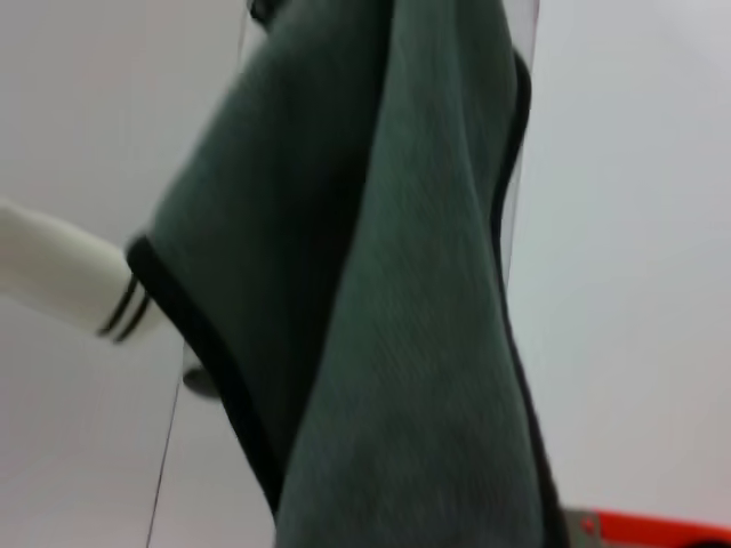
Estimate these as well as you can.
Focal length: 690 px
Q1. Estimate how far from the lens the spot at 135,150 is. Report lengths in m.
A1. The spot at 135,150 sits about 0.750 m away.

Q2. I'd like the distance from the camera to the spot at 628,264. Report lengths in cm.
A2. 81.2 cm or so.

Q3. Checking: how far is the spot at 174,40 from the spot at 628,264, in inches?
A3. approx 22.7 in

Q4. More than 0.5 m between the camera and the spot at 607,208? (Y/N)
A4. Y.

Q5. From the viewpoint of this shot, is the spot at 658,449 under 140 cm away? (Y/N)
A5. Y.

